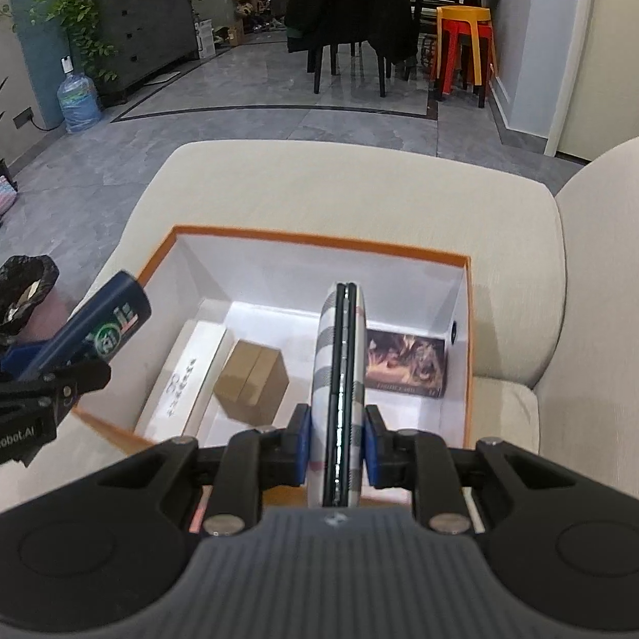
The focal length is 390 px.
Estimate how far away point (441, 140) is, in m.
1.55
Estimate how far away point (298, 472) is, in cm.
9.2
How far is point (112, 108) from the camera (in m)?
2.12
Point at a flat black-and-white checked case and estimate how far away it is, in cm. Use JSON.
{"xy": [339, 387], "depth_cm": 12.6}
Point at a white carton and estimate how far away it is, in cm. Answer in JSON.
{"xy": [184, 382], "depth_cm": 34.1}
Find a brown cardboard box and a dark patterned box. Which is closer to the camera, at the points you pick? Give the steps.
Brown cardboard box: pixel (251, 382), depth ≈ 31.4 cm
Dark patterned box: pixel (405, 364), depth ≈ 35.8 cm
Depths: 31.4 < 35.8
Closer to the camera: brown cardboard box
